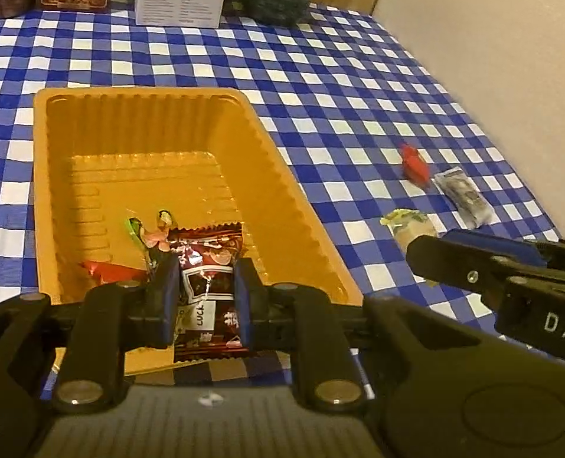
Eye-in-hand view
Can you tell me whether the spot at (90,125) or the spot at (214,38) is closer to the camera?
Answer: the spot at (90,125)
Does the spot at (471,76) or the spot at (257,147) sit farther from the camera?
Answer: the spot at (471,76)
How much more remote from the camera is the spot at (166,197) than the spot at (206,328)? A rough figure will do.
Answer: 259 millimeters
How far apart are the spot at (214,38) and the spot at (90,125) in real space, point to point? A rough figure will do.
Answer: 316 millimeters
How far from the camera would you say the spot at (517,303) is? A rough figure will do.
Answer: 142 millimeters
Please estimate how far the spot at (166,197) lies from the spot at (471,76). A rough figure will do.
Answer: 574 millimeters
